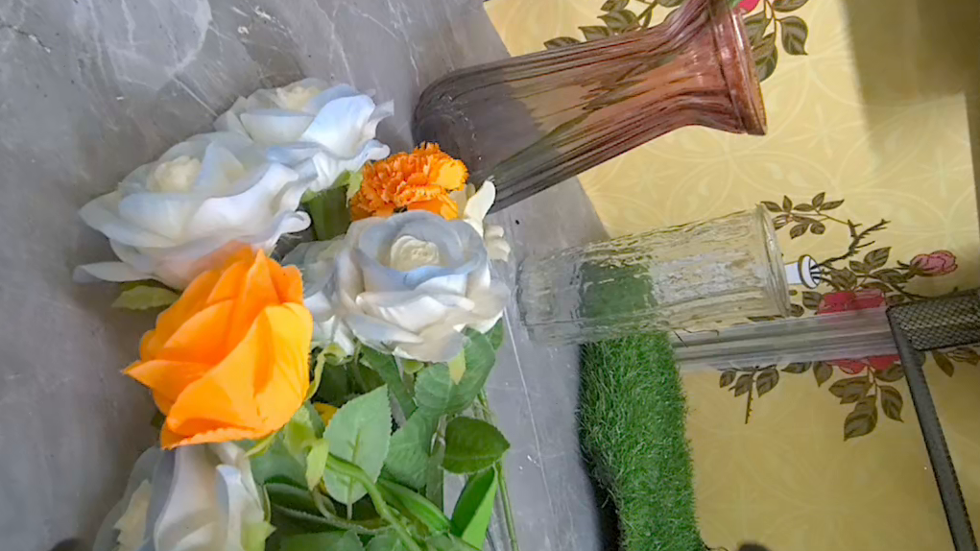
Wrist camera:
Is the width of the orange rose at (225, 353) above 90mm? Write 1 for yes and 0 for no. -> 0
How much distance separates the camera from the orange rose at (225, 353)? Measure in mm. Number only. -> 204
